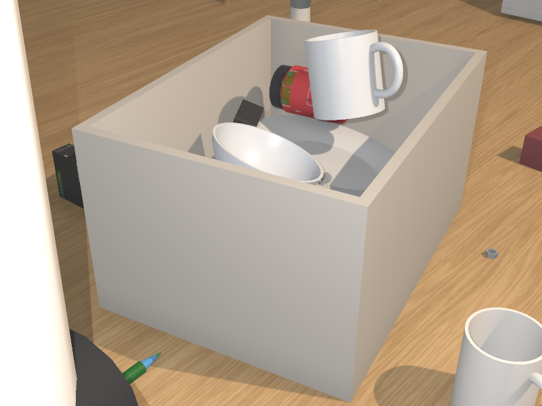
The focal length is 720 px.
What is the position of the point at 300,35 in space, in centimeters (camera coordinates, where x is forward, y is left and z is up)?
(96.6, -3.9, 22.5)

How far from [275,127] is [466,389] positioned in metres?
0.40

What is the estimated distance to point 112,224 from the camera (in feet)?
2.38

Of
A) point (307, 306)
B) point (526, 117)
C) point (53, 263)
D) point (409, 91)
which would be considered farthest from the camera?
point (526, 117)

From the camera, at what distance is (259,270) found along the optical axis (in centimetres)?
65.8

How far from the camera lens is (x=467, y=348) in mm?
628

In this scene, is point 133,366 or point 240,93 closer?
point 133,366

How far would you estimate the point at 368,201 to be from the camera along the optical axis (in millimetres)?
576

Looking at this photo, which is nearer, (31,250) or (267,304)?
(31,250)

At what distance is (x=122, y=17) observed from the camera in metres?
1.68

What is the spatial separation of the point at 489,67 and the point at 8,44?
127.7 centimetres

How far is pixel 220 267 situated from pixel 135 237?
0.324 ft

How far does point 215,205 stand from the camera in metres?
0.65

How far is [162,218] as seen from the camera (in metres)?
0.69

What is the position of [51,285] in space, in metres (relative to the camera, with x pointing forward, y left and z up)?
(0.353, 0.108, -0.041)

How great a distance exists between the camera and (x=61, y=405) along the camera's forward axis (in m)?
0.39

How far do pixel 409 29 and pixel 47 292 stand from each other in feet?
4.61
